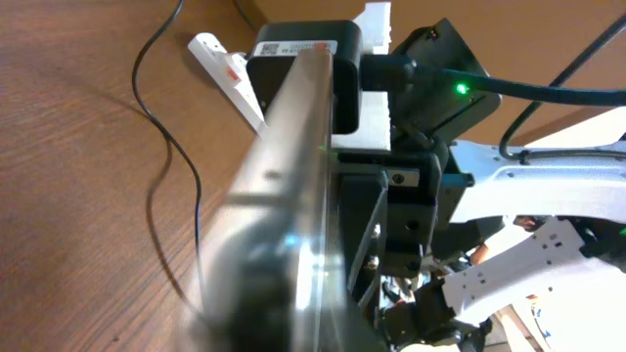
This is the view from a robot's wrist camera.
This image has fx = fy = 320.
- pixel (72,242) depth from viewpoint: 11 inches
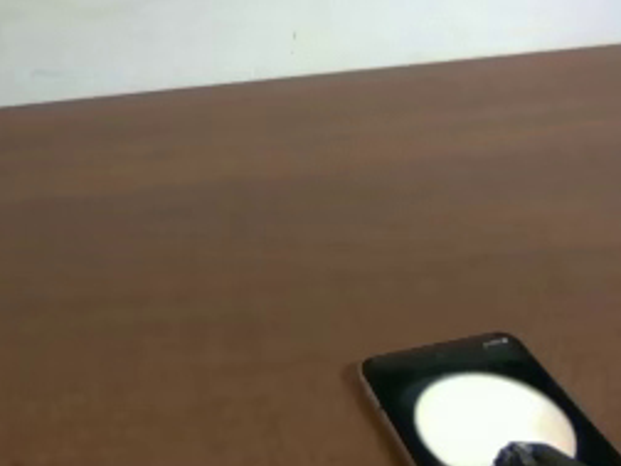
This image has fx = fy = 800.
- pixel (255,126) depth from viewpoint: 22 inches
